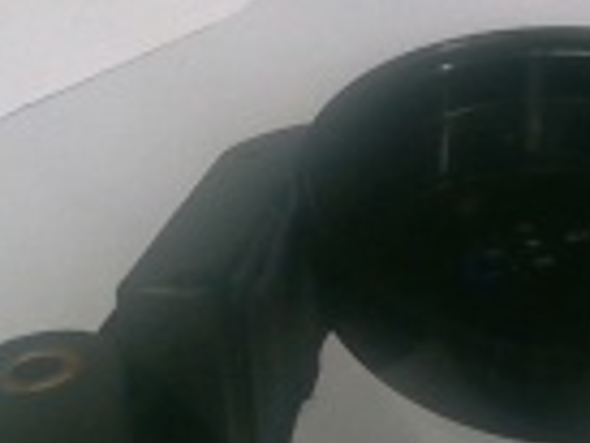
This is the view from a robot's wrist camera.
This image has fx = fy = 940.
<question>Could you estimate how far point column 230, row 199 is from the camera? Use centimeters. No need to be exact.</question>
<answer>Approx. 9 cm</answer>
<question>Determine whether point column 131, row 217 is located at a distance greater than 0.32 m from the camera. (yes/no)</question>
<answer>No</answer>
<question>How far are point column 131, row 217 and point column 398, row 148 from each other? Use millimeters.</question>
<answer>Approx. 76 mm</answer>
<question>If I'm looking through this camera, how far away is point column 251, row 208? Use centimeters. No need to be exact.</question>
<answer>Approx. 9 cm</answer>
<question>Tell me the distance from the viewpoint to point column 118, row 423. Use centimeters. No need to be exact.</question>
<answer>Approx. 7 cm</answer>
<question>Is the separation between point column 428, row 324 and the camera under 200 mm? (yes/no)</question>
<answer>Yes</answer>
